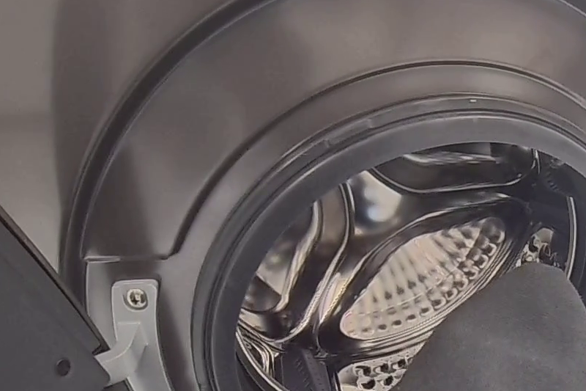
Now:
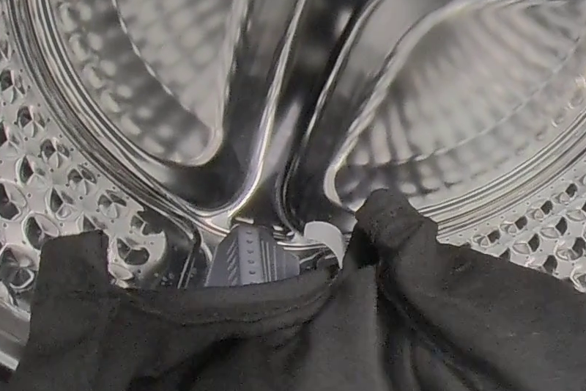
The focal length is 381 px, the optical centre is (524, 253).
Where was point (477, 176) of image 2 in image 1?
[423, 315]
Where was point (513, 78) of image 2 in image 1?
[441, 264]
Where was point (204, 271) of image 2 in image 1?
[280, 370]
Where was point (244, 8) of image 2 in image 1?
[310, 245]
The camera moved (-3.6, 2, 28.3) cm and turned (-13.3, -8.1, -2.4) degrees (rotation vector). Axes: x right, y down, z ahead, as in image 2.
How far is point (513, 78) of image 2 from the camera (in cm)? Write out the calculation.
In image 1: (441, 264)
Lens distortion: too large to triangulate
Depth by eye ≈ 29.4 cm
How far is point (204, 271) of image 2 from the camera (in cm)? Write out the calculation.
In image 1: (280, 370)
Lens distortion: too large to triangulate
Depth by eye ≈ 21.8 cm
